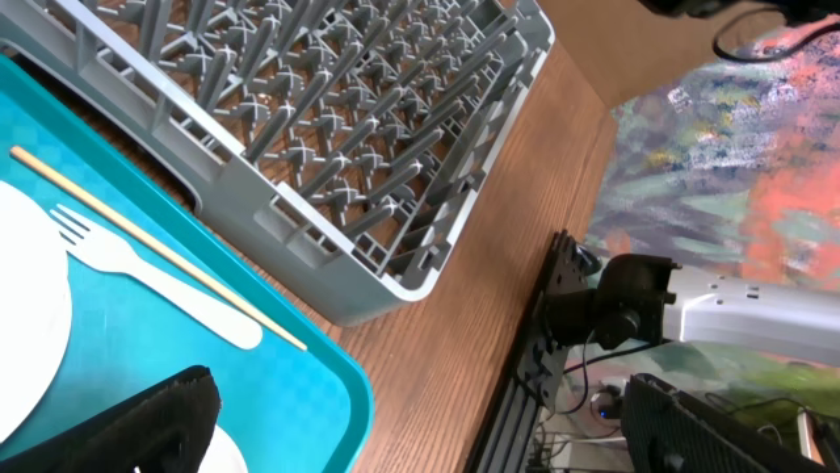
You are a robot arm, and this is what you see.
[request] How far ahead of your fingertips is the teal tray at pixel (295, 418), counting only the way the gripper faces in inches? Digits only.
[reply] 6.6
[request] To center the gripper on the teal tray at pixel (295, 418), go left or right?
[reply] left
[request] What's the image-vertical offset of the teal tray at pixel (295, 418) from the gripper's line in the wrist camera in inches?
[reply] 8.0 down
